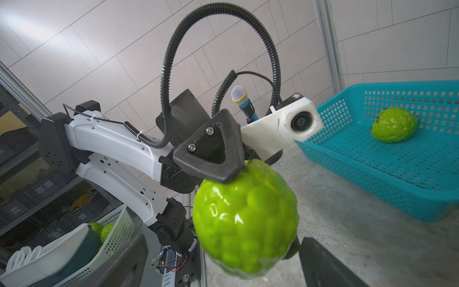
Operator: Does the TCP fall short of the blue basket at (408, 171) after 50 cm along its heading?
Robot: nope
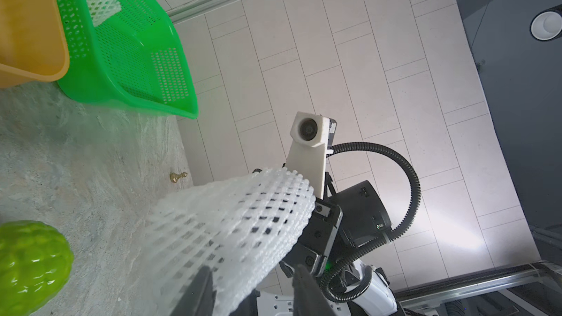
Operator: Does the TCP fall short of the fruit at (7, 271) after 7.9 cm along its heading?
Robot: nope
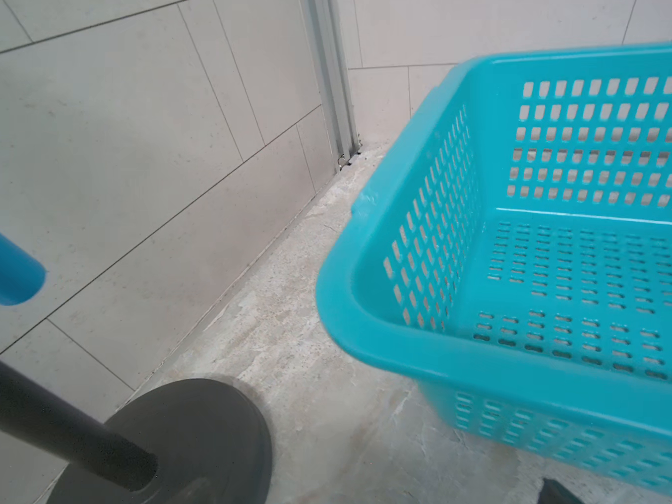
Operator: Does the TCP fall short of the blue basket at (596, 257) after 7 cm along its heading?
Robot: yep
